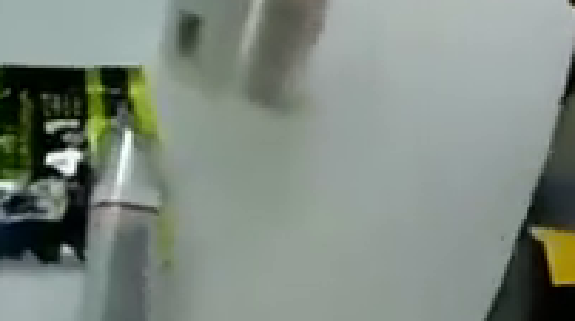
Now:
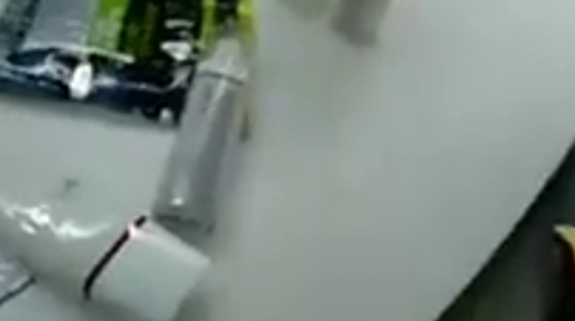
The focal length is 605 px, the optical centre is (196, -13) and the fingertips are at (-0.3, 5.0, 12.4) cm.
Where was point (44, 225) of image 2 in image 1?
out of view
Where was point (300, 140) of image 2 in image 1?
[230, 247]
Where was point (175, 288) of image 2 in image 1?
out of view
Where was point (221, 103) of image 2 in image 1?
[131, 241]
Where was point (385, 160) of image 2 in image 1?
[336, 254]
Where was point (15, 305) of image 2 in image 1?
out of view
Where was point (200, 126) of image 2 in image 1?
[113, 279]
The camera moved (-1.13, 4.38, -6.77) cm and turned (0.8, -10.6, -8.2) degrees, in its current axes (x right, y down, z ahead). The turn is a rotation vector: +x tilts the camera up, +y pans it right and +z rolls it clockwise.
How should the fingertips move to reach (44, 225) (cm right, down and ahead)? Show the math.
Same point in image 1: out of view, so can't triangulate
Depth by eye ≈ 22.4 cm
Right of the camera ≈ -6.1 cm
Down from the camera ≈ 9.6 cm
Offset = (right, down, depth) - fingertips = (-6.1, 9.6, 22.4) - (-0.3, 5.0, 12.4) = (-5.8, 4.6, 10.0) cm
Between the fingers? no
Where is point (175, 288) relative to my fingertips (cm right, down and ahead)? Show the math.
Same point in image 1: out of view, so can't triangulate
Depth by eye ≈ 21.1 cm
Right of the camera ≈ -0.8 cm
Down from the camera ≈ 11.6 cm
Offset = (right, down, depth) - fingertips = (-0.8, 11.6, 21.1) - (-0.3, 5.0, 12.4) = (-0.5, 6.6, 8.7) cm
Between the fingers? no
